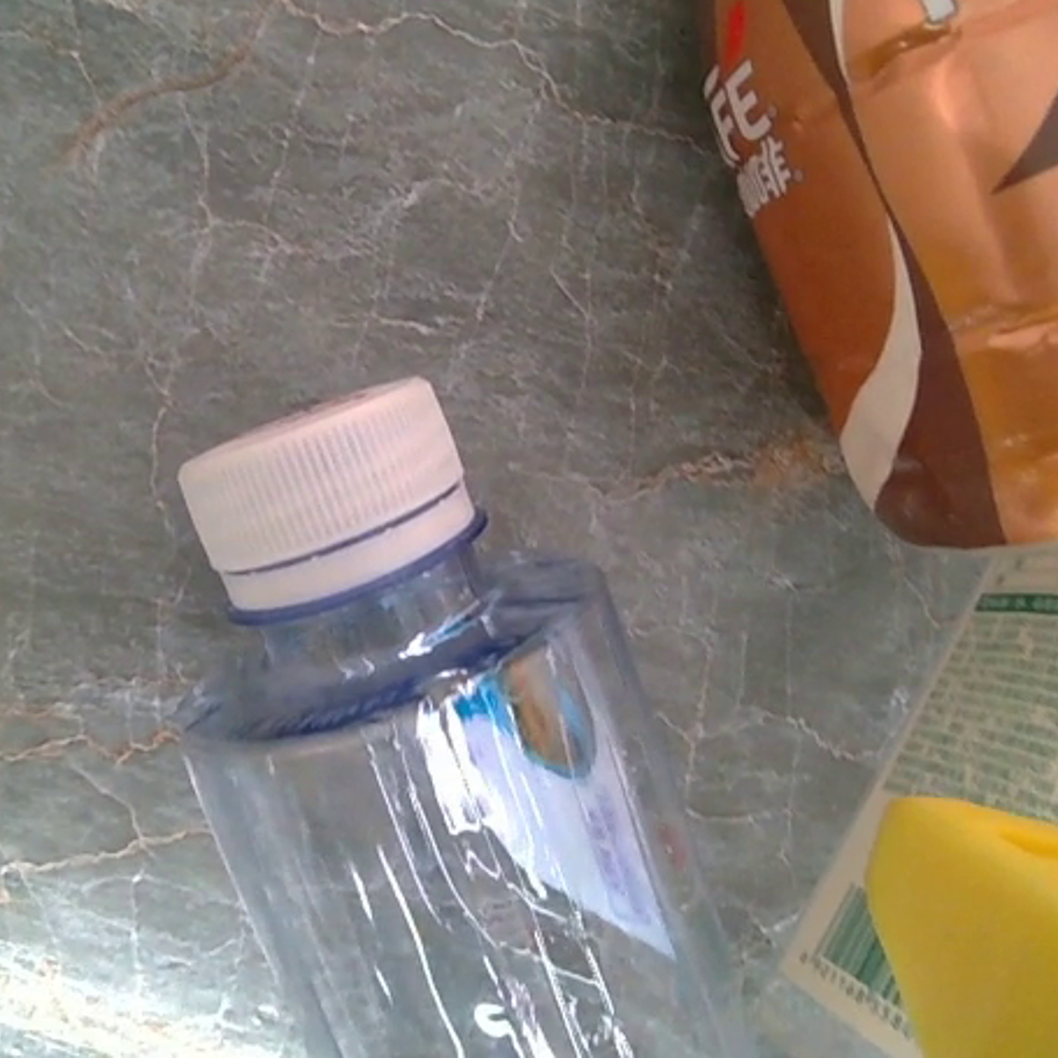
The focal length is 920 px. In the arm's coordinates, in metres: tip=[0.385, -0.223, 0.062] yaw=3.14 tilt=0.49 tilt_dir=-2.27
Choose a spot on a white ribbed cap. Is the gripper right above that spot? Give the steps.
White ribbed cap: at (331, 491)
Spot straight below the gripper: (414, 840)
Error right in the picture ~ -0.006 m
Error up in the picture ~ 0.036 m
Picture right, in the arm's axes = (cos(yaw), sin(yaw)) = (cos(3.14), sin(3.14)) = (-1.000, 0.002)
Picture up, in the arm's axes = (-sin(yaw), cos(yaw)) = (-0.002, -1.000)
Move = error right * picture right + error up * picture up = -0.006 * (-1.000, 0.002) + 0.036 * (-0.002, -1.000) = (0.006, -0.036) m
Goal = tip + move = (0.385, -0.223) + (0.006, -0.036) = (0.391, -0.259) m
Distance to move = sqrt(0.006**2 + (-0.036)**2) = 0.036 m
Lined up (within 0.02 m)? 0.036 >= 0.02, so no
